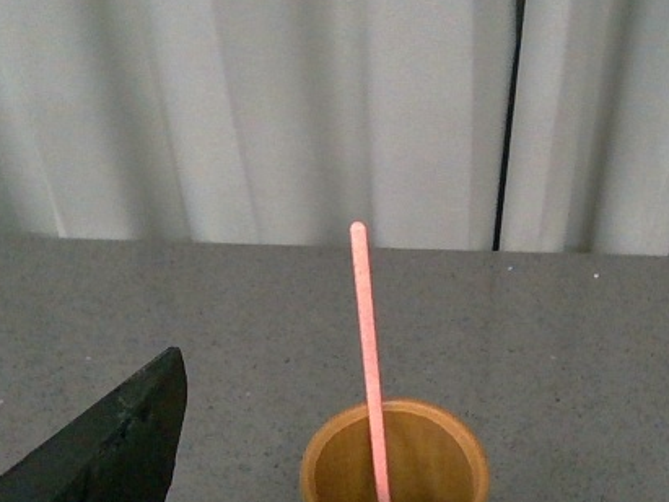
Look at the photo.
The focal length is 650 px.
The spot at pixel [207, 43] is at a depth of 22.1 inches.
Taking depth into account, the spot at pixel [454, 98] and the spot at pixel [580, 478] are 12.7 inches apart.
Relative to the camera, the spot at pixel [550, 194] sits at a depth of 24.0 inches.
The 3D distance between the spot at pixel [75, 110] and the spot at pixel [550, 194] comes to 18.1 inches.
The Euclidean distance from the spot at pixel [48, 72] to the spot at pixel [207, 43] measures 6.3 inches.
The distance from the camera to the spot at pixel [360, 95] comes out to 23.9 inches.
